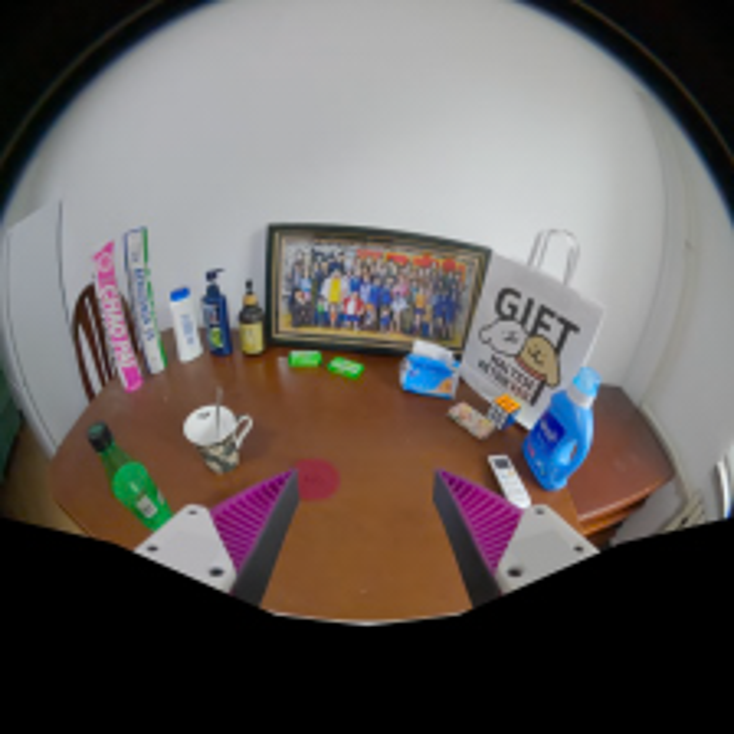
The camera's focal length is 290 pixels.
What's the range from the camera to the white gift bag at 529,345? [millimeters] Approx. 570 millimeters.
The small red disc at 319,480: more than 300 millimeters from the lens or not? Yep.
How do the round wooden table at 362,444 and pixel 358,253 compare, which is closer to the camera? The round wooden table at 362,444.
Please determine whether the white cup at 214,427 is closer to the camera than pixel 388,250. Yep.
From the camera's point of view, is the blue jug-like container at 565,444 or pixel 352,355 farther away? Pixel 352,355.
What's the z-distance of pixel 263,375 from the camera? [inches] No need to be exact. Approx. 27 inches.
